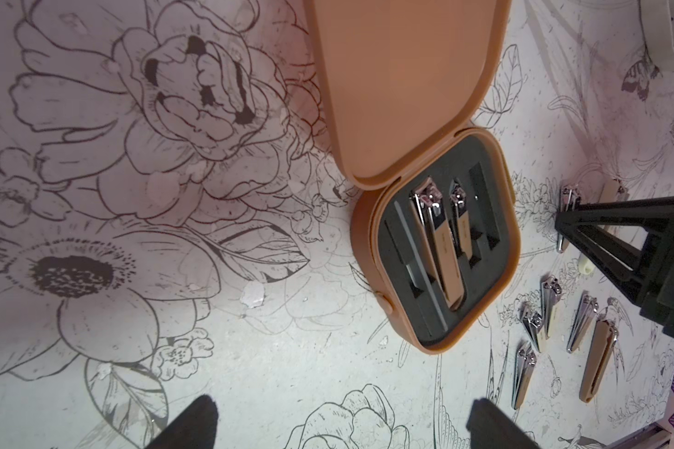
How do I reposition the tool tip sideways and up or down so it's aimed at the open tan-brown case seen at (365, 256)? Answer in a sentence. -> I'd say 1.0 cm right and 0.8 cm up.
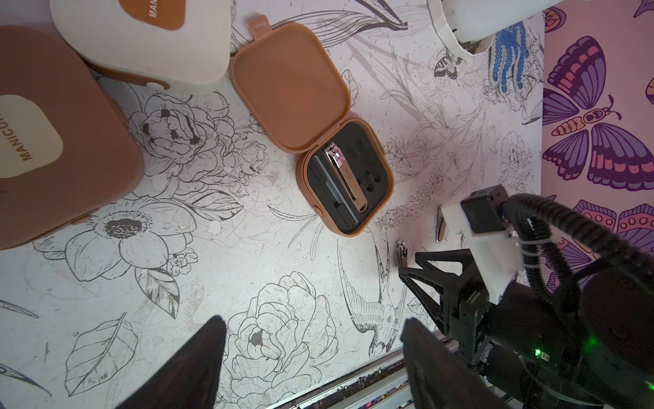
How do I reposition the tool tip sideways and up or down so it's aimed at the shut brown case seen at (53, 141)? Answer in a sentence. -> I'd say 16.4 cm left and 5.5 cm up.
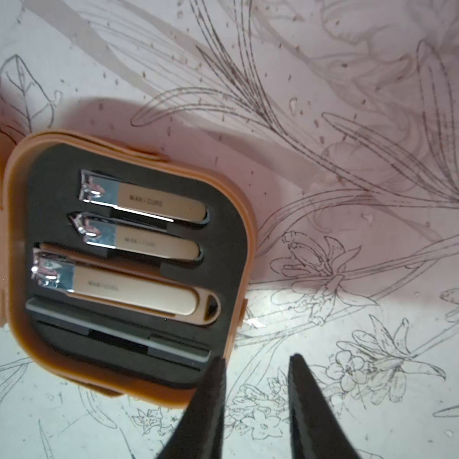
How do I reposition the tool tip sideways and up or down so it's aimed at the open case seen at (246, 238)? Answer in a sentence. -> I'd say 0.5 cm left and 3.5 cm up.
